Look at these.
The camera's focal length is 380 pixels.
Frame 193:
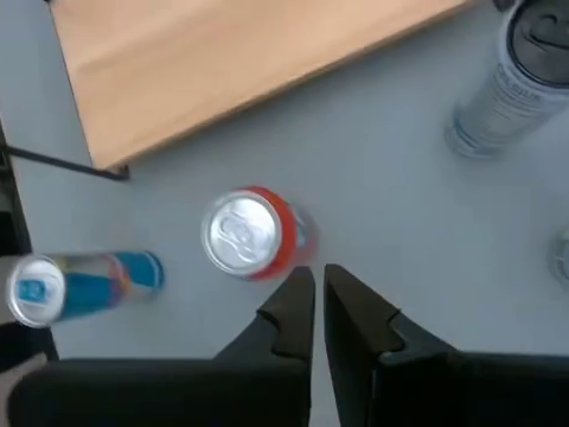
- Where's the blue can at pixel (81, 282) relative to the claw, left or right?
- Left.
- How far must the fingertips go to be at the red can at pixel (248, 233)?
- 0.141 m.
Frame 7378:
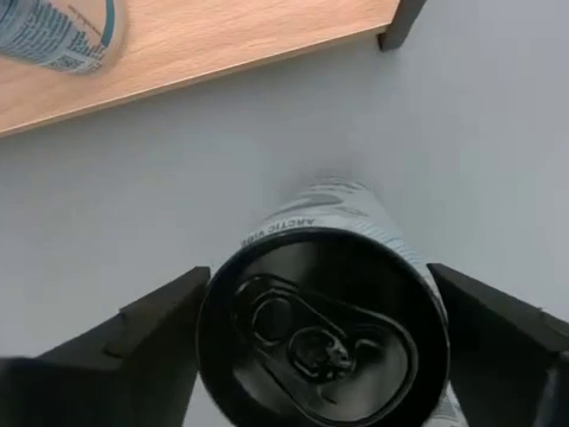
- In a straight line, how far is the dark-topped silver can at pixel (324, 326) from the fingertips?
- 0.027 m.
